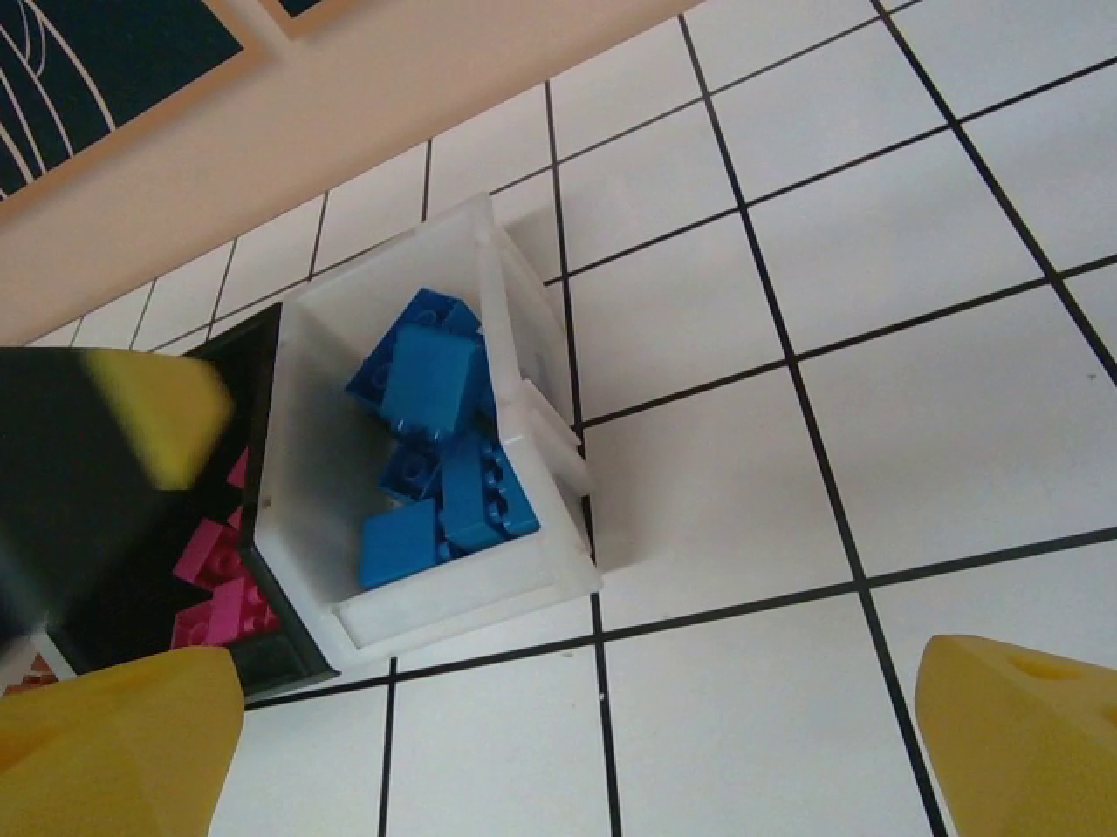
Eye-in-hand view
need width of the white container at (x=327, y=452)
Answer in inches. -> Approx. 5.7 inches
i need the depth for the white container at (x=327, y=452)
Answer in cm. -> Approx. 31.3 centimetres
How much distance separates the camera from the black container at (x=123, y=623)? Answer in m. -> Approx. 0.325 metres
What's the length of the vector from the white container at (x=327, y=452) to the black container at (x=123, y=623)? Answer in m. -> Approx. 0.132 metres
